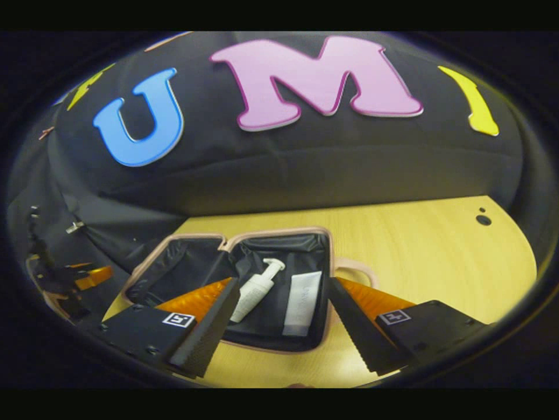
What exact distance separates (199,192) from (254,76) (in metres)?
0.384

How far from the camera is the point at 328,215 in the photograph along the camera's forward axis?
48.9cm

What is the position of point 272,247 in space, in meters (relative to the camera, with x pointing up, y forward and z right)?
(-0.092, 0.399, -0.016)

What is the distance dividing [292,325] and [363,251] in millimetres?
223

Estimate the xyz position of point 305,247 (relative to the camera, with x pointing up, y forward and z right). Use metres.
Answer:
(-0.088, 0.373, 0.055)

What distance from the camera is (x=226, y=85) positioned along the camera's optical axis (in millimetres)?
280

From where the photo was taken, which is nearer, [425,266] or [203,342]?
[203,342]

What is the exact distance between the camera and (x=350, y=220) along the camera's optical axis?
0.450m

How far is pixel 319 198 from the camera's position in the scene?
0.479 metres

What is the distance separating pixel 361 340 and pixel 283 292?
25.5 cm

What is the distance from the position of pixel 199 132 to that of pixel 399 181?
0.493 m

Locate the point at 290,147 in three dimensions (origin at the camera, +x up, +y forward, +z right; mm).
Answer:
(149, 366, 22)

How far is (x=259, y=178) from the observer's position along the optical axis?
0.442 m

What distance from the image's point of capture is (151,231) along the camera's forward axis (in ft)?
1.999

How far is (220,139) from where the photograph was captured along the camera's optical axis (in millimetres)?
366

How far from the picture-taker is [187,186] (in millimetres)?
484

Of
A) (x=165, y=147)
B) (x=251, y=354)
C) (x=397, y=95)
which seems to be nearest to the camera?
(x=251, y=354)

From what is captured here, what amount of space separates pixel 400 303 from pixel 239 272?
0.352 m

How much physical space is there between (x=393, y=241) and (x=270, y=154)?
34.8 cm

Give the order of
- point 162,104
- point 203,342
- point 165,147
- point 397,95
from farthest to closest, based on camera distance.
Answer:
1. point 165,147
2. point 162,104
3. point 397,95
4. point 203,342

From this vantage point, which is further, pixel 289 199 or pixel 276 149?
pixel 289 199

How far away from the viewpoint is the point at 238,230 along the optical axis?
551 millimetres

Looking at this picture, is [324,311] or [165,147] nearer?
[324,311]
